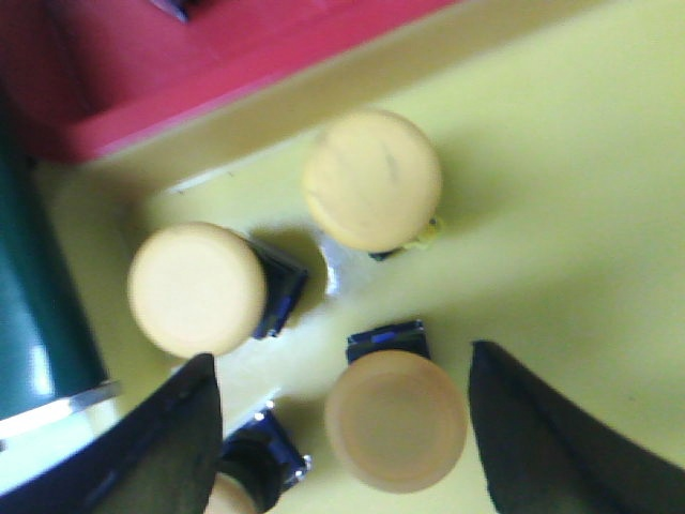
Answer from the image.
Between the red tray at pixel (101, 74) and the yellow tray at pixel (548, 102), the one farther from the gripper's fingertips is the red tray.
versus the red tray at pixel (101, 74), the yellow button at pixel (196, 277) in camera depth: closer
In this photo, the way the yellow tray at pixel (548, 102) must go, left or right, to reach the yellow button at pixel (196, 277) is left.
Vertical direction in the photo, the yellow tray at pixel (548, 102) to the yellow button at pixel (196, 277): down.
